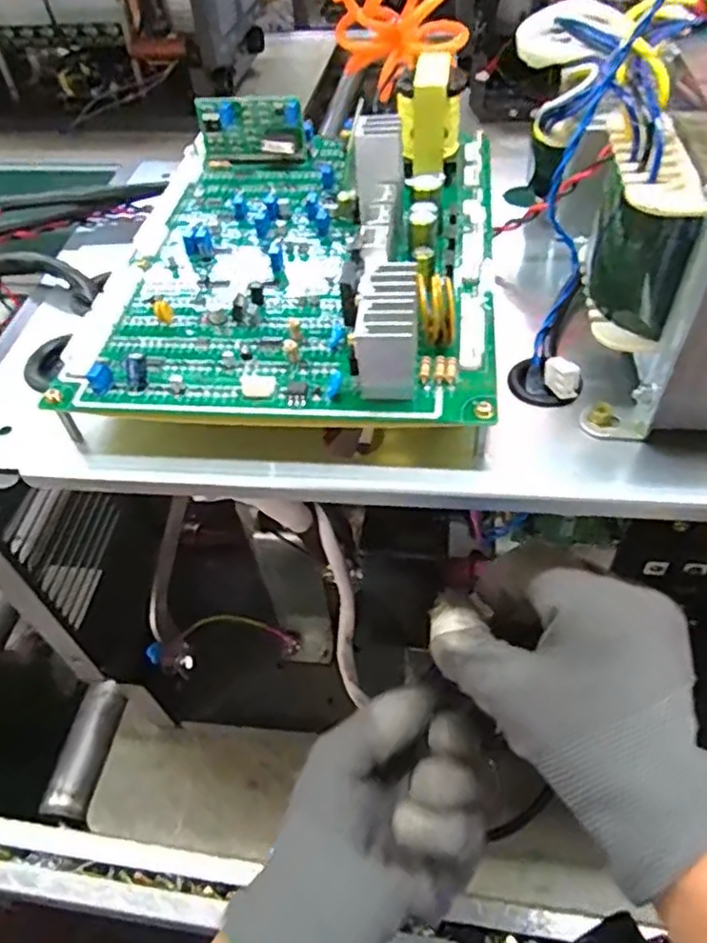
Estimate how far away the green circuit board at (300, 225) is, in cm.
30.3
